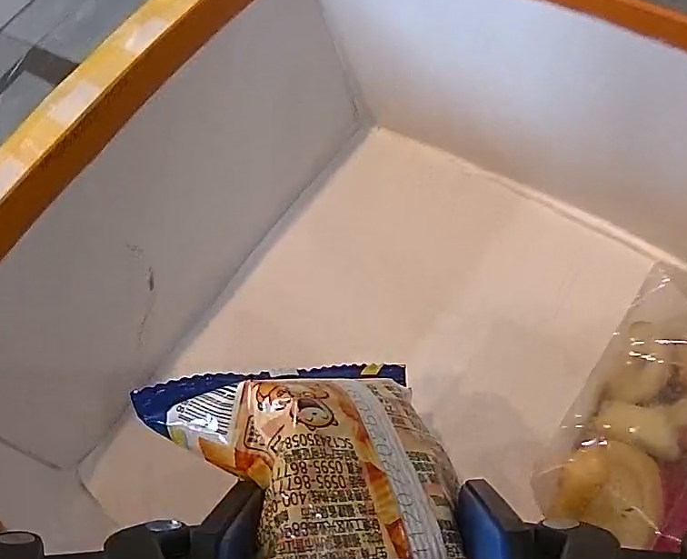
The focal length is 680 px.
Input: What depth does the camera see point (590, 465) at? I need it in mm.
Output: 123 millimetres
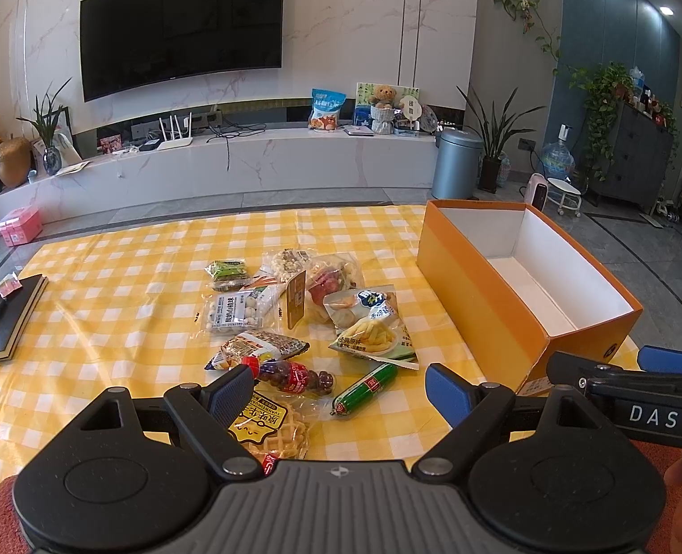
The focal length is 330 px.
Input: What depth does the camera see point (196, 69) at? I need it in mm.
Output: 1410 millimetres
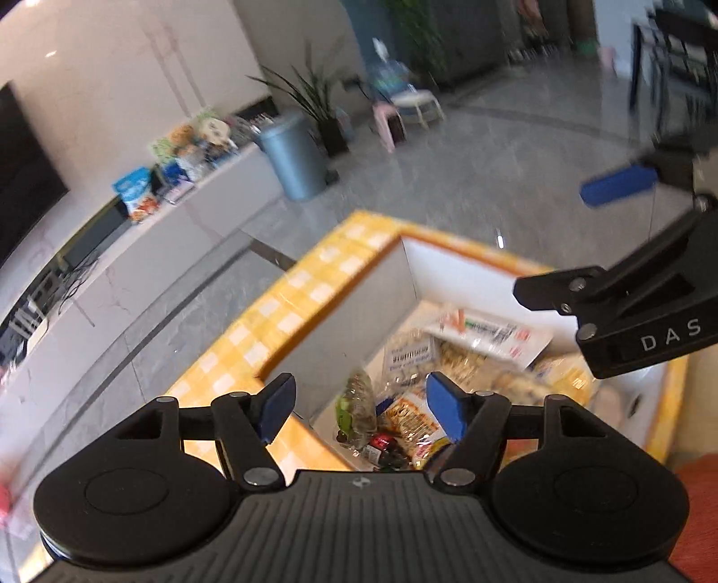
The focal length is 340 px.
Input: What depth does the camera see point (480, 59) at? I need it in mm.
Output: 2195 millimetres
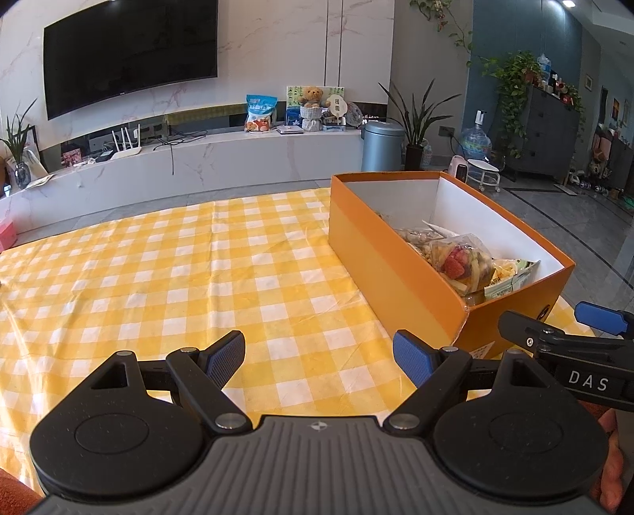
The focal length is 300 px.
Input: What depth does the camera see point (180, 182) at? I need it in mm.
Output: 1549 millimetres
